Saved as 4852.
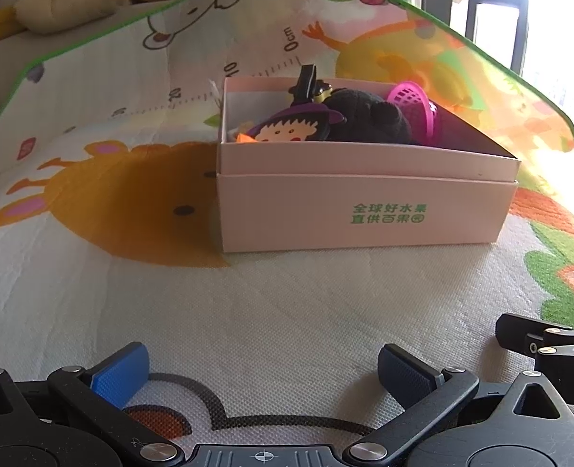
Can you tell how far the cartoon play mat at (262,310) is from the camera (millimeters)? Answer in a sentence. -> The distance between the lens and the cartoon play mat at (262,310) is 175 mm.
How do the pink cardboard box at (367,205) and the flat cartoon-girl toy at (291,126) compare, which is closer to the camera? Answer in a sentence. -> Between the pink cardboard box at (367,205) and the flat cartoon-girl toy at (291,126), the lens is nearest to the pink cardboard box.
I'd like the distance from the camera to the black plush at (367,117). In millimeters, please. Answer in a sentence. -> The depth at the black plush at (367,117) is 246 mm.
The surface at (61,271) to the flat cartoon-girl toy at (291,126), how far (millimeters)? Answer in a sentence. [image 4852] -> The straight-line distance between the surface at (61,271) and the flat cartoon-girl toy at (291,126) is 185 mm.
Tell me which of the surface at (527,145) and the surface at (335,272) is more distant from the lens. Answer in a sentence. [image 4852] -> In terms of distance to the camera, between the surface at (527,145) and the surface at (335,272) the larger belongs to the surface at (527,145).
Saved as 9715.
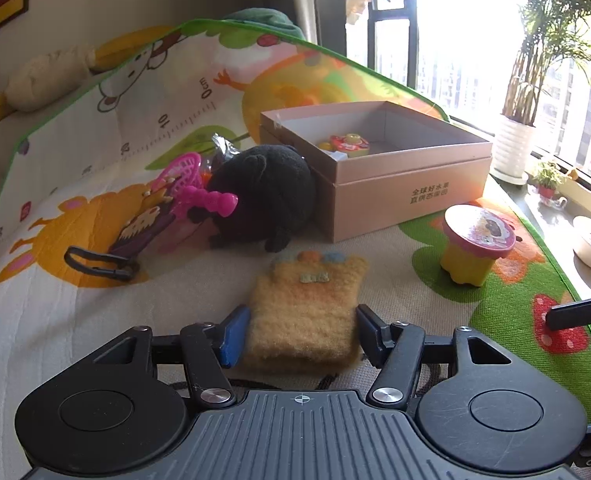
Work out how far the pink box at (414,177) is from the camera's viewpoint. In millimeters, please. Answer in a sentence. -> The pink box at (414,177) lies at roughly 218 mm from the camera.
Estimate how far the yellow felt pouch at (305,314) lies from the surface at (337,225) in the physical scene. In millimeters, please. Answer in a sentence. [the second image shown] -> In the real scene, the surface at (337,225) and the yellow felt pouch at (305,314) are separated by 96 mm, point to point.
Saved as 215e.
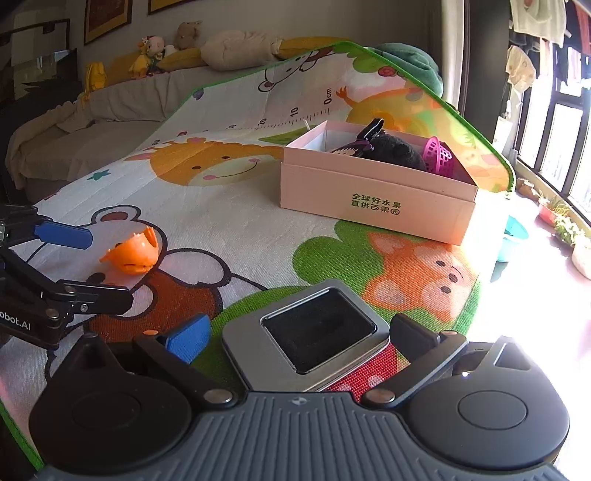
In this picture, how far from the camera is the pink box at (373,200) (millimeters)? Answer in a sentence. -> Along the camera's viewing axis, the pink box at (373,200) is 255 mm out.
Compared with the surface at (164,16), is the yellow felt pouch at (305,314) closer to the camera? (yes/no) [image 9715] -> Yes.
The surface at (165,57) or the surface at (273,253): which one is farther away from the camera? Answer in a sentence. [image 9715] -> When the surface at (165,57) and the surface at (273,253) are compared by camera distance, the farther is the surface at (165,57).
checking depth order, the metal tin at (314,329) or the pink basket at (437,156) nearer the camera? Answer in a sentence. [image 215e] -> Between the pink basket at (437,156) and the metal tin at (314,329), the nearer to the camera turns out to be the metal tin.
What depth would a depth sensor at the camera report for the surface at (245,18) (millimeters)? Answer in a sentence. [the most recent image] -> In camera coordinates, the surface at (245,18) has a depth of 1092 mm.
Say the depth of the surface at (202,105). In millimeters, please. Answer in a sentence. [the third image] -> The picture puts the surface at (202,105) at a depth of 809 mm.
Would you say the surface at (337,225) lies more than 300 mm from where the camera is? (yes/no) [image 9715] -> No.
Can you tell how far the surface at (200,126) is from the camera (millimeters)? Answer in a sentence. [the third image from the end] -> The range from the camera to the surface at (200,126) is 414 mm.
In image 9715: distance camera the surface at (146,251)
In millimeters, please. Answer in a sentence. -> Relative to the camera, the surface at (146,251) sits at a depth of 228 mm.
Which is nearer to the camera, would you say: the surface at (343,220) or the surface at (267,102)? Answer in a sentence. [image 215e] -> Looking at the surface at (343,220) and the surface at (267,102), what sits nearer the lens is the surface at (343,220).
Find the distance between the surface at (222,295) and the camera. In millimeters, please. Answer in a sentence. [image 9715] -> The surface at (222,295) is at a depth of 189 mm.
